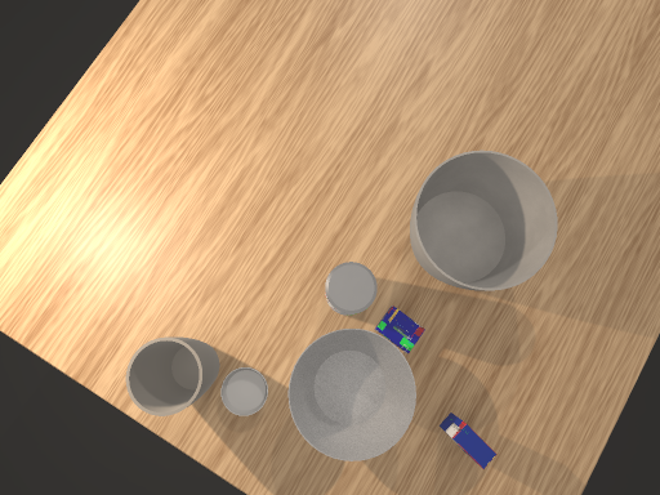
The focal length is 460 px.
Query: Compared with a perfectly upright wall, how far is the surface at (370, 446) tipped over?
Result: 25°.
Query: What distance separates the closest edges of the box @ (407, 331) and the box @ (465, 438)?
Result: 11 centimetres.
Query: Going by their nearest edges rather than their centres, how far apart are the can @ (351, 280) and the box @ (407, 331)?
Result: 3 centimetres.
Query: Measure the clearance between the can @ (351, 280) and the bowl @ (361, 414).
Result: 2 centimetres.
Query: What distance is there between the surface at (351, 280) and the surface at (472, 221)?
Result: 25 centimetres.
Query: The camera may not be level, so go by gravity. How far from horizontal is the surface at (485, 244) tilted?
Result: 0°.
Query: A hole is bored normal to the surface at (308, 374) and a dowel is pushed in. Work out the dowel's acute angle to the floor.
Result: 31°.
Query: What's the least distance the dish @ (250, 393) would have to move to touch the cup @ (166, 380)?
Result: 1 centimetre.
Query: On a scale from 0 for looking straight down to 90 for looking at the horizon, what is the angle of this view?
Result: 9°.
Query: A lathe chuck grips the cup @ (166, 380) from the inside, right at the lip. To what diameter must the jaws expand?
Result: 8 centimetres.
